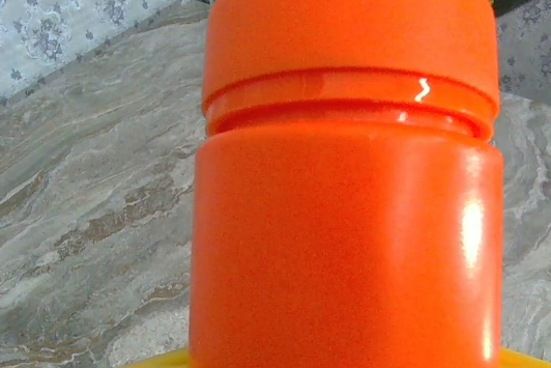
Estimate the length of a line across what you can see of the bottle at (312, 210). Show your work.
Actual size: about 4.5 cm
Opposite edges: (195, 208), (502, 215)
Size in pixels = sqrt((502 - 195)^2 + (215 - 208)^2) = 307 px
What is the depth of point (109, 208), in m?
0.378
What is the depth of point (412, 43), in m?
0.050
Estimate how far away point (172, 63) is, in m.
0.548
